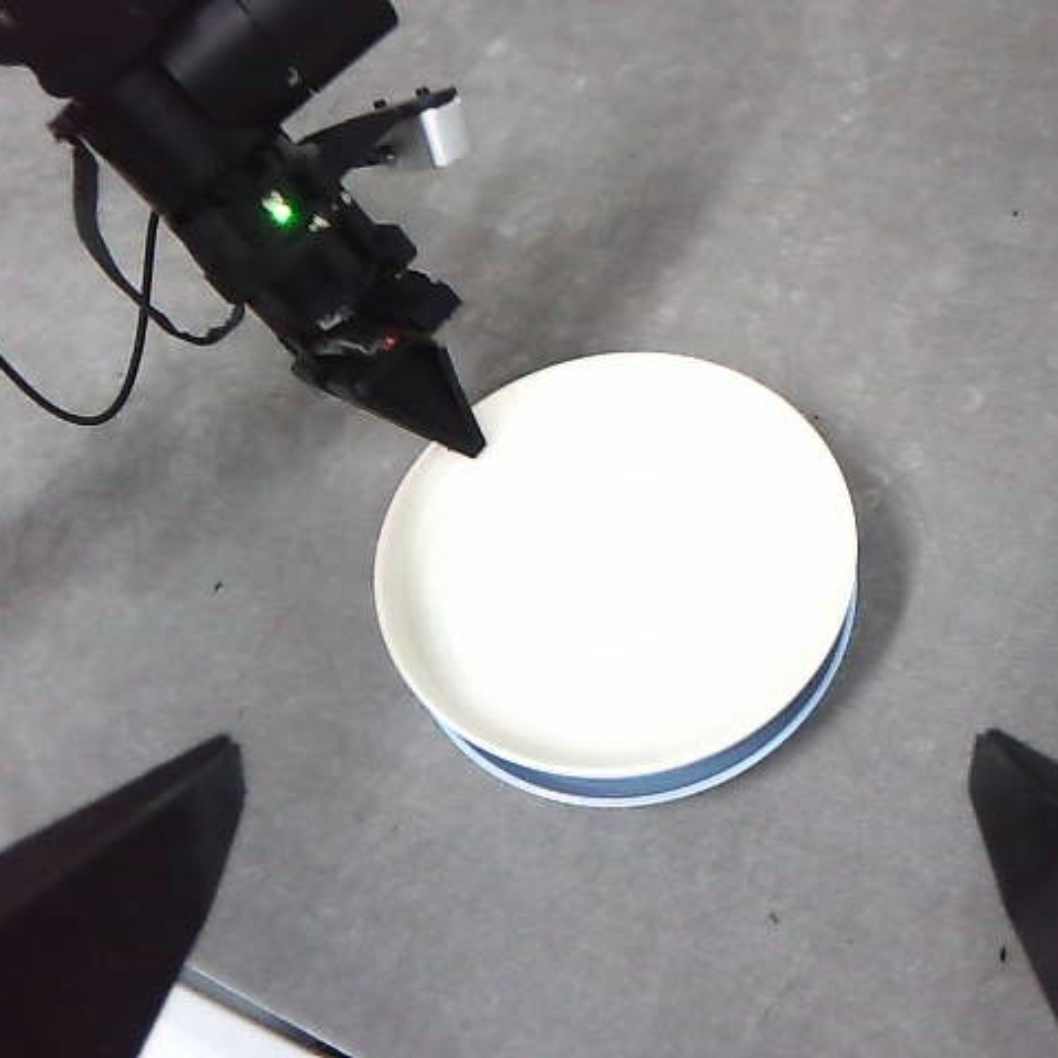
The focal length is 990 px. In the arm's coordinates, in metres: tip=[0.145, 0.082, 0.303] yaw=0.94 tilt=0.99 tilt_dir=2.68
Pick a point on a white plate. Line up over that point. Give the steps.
White plate: at (616, 589)
Spot straight below the gripper: (795, 1055)
Gap right in the picture ≈ -0.057 m
Gap up in the picture ≈ 0.176 m
Picture right, in the arm's axes = (cos(yaw), sin(yaw)) = (cos(0.94), sin(0.94)) = (0.590, 0.808)
Picture up, in the arm's axes = (-sin(yaw), cos(yaw)) = (-0.808, 0.590)
Move = gap right × picture right + gap up × picture up = -0.057 × (0.590, 0.808) + 0.176 × (-0.808, 0.590) = (-0.176, 0.058) m
New position = tip + move = (0.145, 0.082) + (-0.176, 0.058) = (-0.031, 0.140) m
Length of the move = √((-0.176)² + 0.058²) = 0.185 m
Lined up to begin with (within 0.02 m)? 0.185 ≥ 0.02, so no
